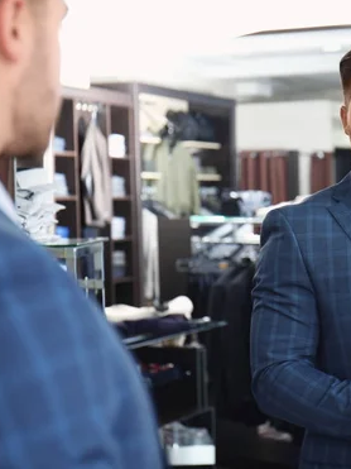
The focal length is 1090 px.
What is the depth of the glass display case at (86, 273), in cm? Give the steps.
Edges: (103, 237), (103, 311)
Real size ~ 22.9 cm
Apparent size = 311 - 237 = 74 px
Depth = focal length * real size / apparent size = 1090 * 22.9 / 74 = 337.3 cm
